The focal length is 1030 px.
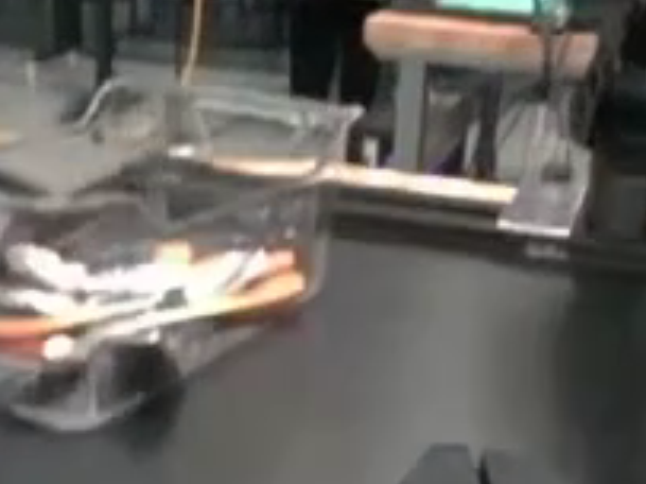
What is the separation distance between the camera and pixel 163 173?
2.372ft

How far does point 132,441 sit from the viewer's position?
45.1 cm

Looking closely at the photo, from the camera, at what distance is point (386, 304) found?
615 mm

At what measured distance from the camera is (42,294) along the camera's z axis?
0.55 m

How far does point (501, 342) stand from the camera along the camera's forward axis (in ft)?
1.85

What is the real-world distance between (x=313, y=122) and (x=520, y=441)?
24.7 centimetres

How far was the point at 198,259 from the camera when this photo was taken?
24.19 inches

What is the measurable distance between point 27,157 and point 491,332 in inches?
12.86

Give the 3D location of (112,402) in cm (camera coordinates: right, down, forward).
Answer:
(-9.7, 7.5, 48.0)

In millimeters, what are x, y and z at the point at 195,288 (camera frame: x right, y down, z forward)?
(-71, 27, 586)

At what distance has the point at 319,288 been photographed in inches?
24.74

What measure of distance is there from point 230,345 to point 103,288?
3.18 inches

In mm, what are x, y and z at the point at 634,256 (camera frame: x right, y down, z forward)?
(210, 10, 683)

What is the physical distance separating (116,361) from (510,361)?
0.20 metres

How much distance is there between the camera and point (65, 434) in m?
0.45

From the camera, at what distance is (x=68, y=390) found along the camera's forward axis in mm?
481
